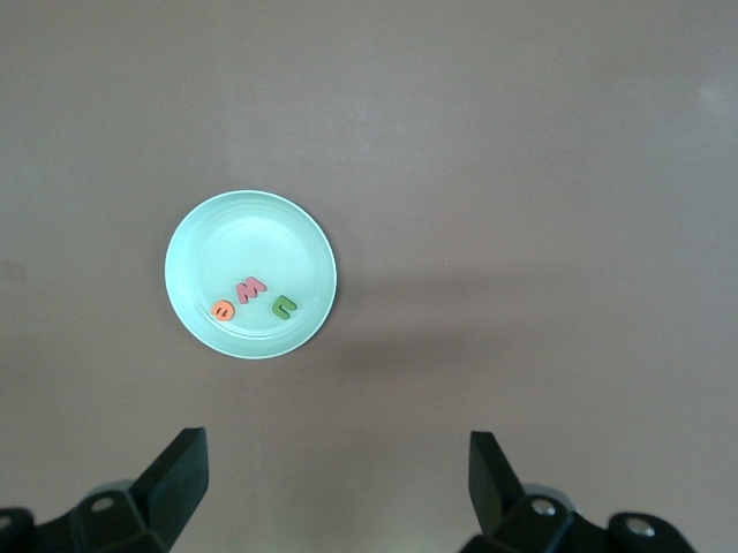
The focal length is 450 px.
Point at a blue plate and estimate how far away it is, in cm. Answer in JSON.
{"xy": [249, 267], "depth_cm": 53.4}
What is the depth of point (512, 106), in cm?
50.6
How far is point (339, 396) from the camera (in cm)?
56.5
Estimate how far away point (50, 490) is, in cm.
58.9
